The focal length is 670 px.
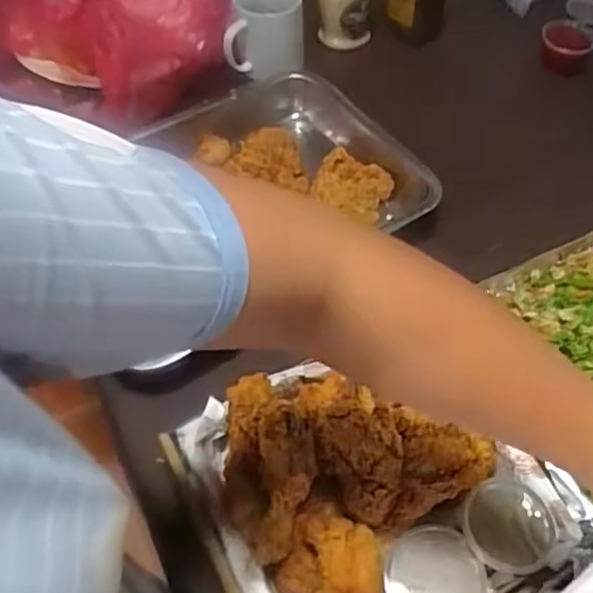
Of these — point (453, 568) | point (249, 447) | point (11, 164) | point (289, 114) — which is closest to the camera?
point (11, 164)

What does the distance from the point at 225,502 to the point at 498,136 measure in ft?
2.731

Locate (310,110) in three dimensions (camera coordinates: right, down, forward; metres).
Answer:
(0.021, -0.215, 0.786)

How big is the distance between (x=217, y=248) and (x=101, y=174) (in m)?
0.046

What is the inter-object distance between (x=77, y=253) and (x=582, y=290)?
445 mm

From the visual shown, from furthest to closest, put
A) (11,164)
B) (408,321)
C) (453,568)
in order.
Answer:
(453,568), (408,321), (11,164)

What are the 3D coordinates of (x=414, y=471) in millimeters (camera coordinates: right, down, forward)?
(85, 124, 460)

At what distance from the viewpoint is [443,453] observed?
0.454 meters

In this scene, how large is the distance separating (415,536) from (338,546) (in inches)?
2.38

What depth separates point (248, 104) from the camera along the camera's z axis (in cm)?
82.6

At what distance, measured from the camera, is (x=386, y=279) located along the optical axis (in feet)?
0.942

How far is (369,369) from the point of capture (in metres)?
0.306

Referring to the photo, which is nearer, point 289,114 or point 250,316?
point 250,316

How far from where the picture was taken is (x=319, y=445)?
1.551 feet

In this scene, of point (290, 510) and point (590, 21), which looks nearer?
point (290, 510)

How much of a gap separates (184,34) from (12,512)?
0.670m

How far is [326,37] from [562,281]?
48.9 cm

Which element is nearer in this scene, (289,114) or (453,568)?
(453,568)

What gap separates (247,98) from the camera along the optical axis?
82.2cm

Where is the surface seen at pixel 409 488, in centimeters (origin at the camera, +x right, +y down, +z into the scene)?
(8.1, 13.7, 46.2)

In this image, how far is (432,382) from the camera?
302mm

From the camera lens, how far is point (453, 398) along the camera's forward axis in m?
0.305

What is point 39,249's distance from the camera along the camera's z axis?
0.212m
